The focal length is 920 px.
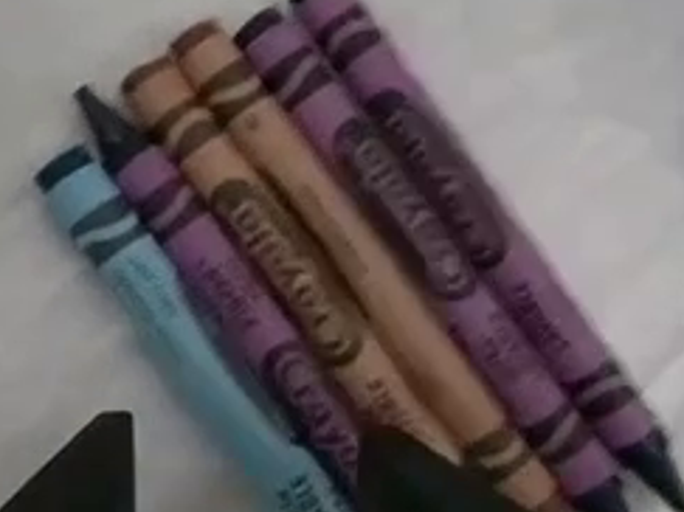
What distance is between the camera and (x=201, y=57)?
12.5 centimetres

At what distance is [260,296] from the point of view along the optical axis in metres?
0.12

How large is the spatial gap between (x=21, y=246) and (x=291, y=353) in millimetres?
39

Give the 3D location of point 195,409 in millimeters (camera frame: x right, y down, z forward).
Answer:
(-20, 21, 122)

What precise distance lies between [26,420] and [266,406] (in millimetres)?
32

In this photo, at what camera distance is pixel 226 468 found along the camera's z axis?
4.85 inches

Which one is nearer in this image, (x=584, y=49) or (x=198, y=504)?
(x=198, y=504)

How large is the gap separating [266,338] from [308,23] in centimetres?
4.7

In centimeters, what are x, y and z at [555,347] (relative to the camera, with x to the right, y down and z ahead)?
(2.9, 1.3, 13.5)

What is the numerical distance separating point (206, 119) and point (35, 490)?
61 mm

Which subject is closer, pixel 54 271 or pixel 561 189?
pixel 54 271

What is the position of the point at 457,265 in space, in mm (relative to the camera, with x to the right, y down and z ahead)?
(15, 2, 131)

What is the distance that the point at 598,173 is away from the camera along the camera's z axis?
151 mm

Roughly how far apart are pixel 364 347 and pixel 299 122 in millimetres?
32

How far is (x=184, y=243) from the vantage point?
11.9 cm

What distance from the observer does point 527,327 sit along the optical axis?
0.441ft

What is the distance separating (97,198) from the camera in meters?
0.12

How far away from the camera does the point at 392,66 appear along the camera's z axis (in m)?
0.13

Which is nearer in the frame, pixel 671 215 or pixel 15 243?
pixel 15 243

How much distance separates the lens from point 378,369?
0.408ft
